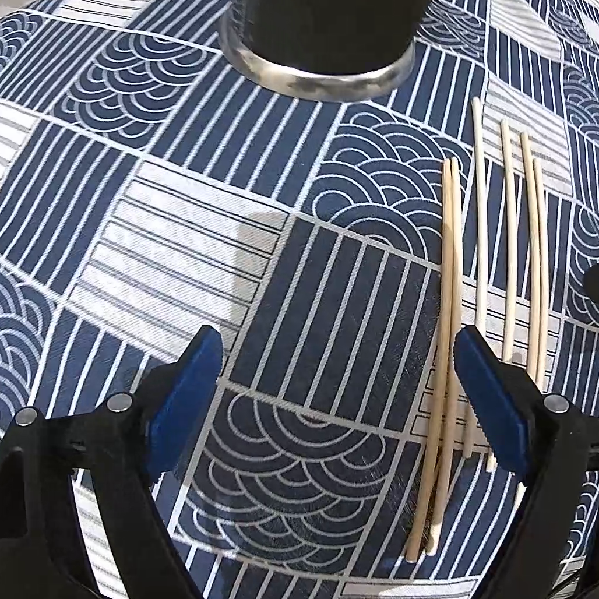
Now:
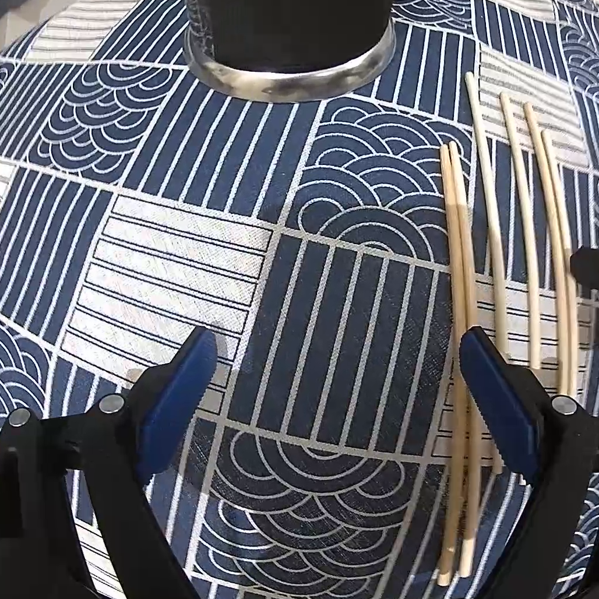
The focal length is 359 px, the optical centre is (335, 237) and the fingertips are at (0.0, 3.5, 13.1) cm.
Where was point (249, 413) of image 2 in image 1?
[250, 377]
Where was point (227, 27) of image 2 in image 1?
[271, 21]
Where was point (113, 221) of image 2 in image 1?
[136, 184]
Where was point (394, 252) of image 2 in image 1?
[394, 246]
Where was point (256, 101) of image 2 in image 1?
[283, 94]
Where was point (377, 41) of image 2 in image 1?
[399, 57]
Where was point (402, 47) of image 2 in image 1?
[419, 65]
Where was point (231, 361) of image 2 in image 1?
[238, 327]
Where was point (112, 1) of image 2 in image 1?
out of view
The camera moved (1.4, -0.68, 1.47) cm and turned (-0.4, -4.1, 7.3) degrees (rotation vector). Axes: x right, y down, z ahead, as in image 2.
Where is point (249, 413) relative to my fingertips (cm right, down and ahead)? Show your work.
Same point in image 1: (250, 377)
Lens distortion: too large to triangulate
Depth ≈ 11.1 cm
Right of the camera ≈ -3.0 cm
Down from the camera ≈ 6.1 cm
Offset = (right, down, depth) - fingertips = (-3.0, 6.1, 11.1) - (0.0, 3.5, 13.1) = (-3.0, 2.6, -2.0) cm
Between the fingers? no
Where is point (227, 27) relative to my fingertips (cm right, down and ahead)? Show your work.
Same point in image 1: (271, 21)
Lens distortion: too large to triangulate
Depth ≈ 12.6 cm
Right of the camera ≈ -4.5 cm
Down from the camera ≈ -8.7 cm
Offset = (right, down, depth) - fingertips = (-4.5, -8.7, 12.6) - (0.0, 3.5, 13.1) = (-4.5, -12.2, -0.5) cm
Between the fingers? no
